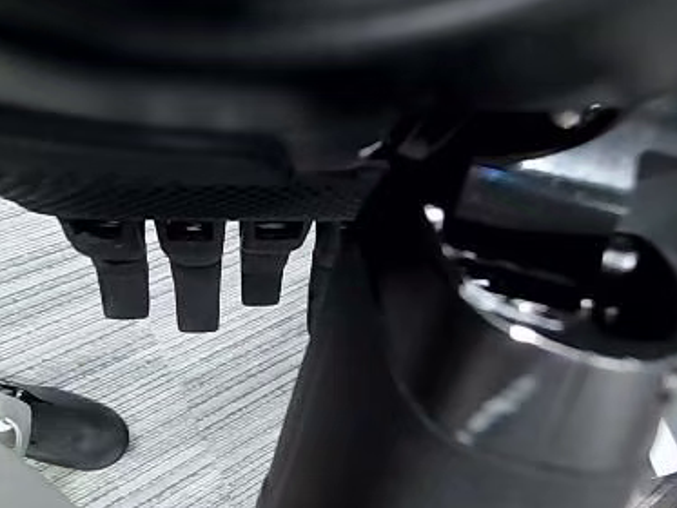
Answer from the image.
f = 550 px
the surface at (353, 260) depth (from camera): 3in
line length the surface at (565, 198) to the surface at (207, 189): 2in
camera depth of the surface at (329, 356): 3in
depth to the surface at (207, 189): 3in
